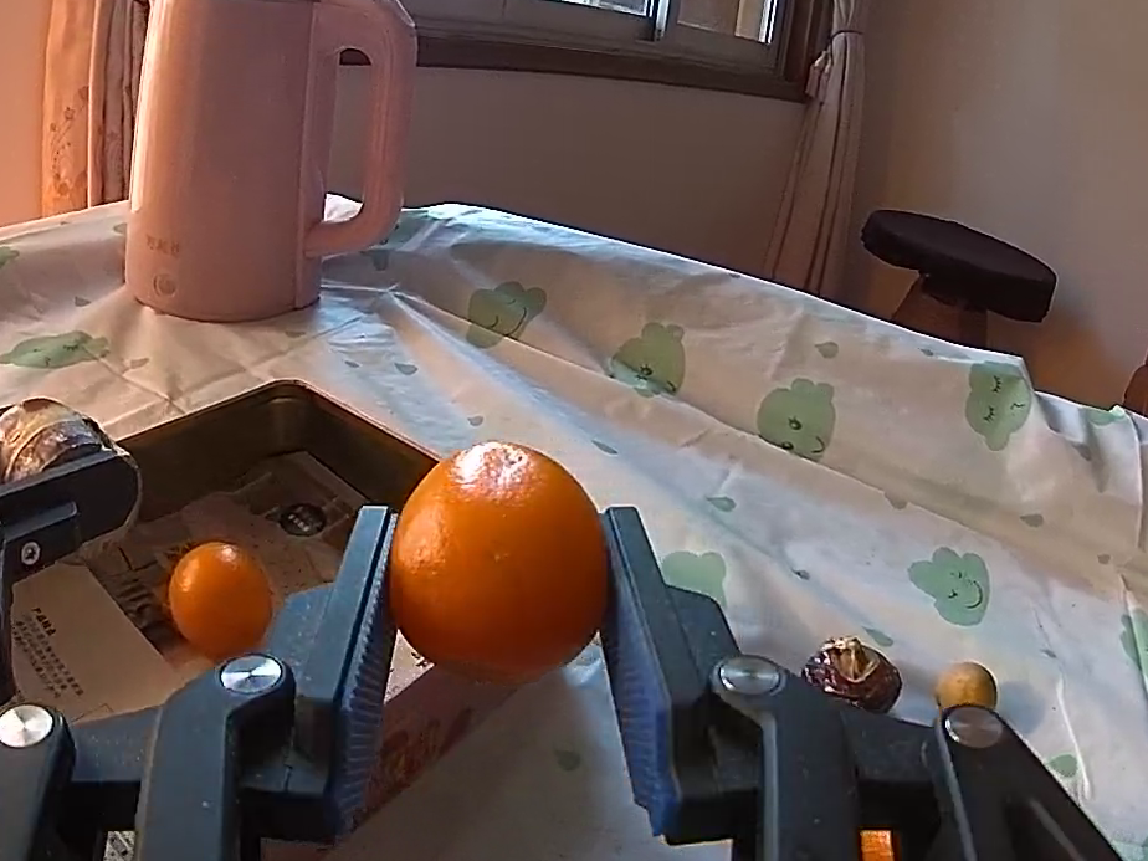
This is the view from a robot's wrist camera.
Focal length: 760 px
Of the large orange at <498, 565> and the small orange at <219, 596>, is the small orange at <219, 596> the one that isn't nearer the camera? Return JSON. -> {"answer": "yes"}
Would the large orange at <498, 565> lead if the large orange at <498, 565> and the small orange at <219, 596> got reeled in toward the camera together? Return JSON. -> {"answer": "yes"}
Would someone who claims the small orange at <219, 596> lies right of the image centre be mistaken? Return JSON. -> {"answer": "yes"}
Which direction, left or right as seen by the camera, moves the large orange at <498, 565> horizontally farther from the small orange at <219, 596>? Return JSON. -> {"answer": "right"}
